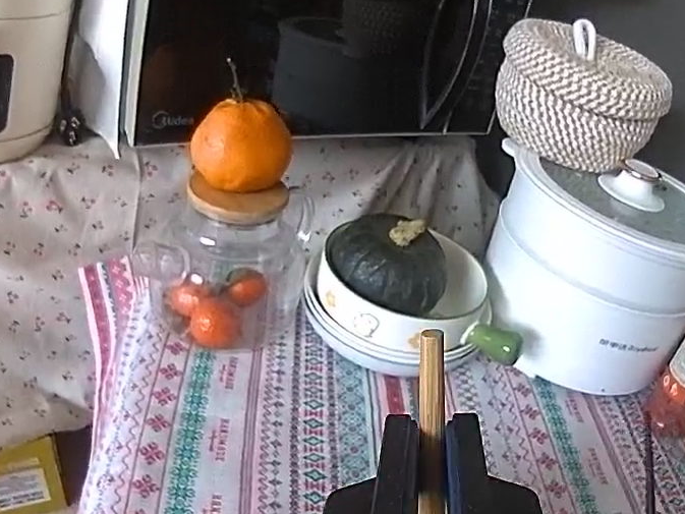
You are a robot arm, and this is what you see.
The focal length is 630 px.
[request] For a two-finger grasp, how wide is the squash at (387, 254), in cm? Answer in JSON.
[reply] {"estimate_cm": 10.7}
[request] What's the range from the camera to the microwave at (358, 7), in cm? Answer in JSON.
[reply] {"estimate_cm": 58.5}
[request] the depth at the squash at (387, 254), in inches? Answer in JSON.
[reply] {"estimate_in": 20.4}
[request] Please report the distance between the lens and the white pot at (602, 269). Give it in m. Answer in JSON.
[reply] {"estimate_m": 0.514}
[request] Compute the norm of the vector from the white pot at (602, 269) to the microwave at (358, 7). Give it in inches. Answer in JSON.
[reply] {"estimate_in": 13.7}
